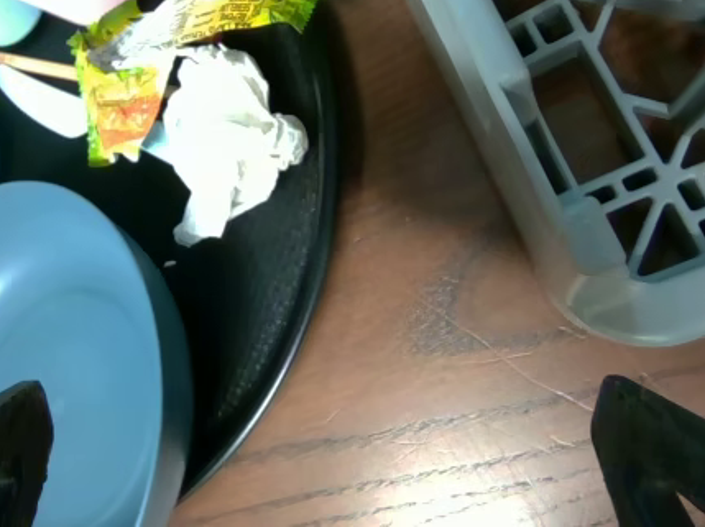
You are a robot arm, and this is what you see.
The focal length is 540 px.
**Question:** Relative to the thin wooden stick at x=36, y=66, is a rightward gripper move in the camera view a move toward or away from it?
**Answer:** away from

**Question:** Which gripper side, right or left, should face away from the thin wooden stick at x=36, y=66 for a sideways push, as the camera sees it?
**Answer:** right

